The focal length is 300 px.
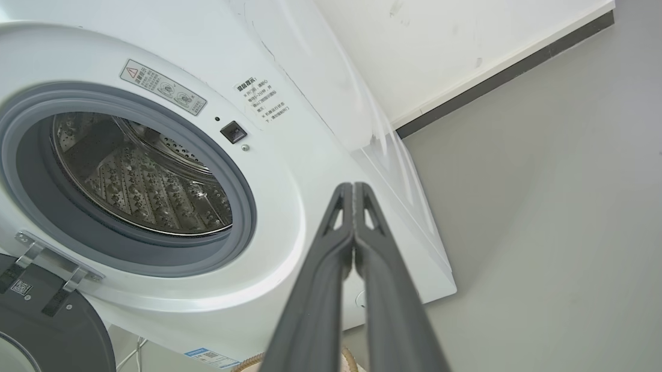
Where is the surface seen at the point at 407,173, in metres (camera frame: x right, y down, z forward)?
(0.174, -0.028, 0.670)

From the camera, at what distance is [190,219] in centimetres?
75.8

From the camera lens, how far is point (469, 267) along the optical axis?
580mm

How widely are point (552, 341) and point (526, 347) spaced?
0.038 metres

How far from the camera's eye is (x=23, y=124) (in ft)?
1.145

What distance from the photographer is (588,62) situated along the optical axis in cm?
71.1

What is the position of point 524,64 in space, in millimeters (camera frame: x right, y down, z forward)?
(568, -359, 824)

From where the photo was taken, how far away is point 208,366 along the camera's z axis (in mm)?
859

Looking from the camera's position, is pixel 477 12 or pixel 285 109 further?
pixel 477 12

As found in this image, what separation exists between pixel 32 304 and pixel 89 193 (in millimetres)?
185

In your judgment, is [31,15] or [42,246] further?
[42,246]

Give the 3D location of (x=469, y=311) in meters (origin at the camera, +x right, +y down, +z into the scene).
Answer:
(0.248, 0.226, 0.526)

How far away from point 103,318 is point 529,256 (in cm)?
81.6

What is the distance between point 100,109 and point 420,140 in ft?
2.710

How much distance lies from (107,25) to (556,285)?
674 millimetres

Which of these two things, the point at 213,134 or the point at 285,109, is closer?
the point at 285,109

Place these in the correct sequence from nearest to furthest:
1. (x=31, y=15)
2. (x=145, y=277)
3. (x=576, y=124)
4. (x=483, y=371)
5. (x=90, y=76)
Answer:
1. (x=31, y=15)
2. (x=90, y=76)
3. (x=483, y=371)
4. (x=145, y=277)
5. (x=576, y=124)

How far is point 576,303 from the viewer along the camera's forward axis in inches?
16.94

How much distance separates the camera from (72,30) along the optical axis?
11.01 inches

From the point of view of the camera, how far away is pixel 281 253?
49.1 cm

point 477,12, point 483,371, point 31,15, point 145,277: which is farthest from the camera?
point 477,12

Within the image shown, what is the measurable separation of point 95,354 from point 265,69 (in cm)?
55.5

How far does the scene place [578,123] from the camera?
2.041 ft
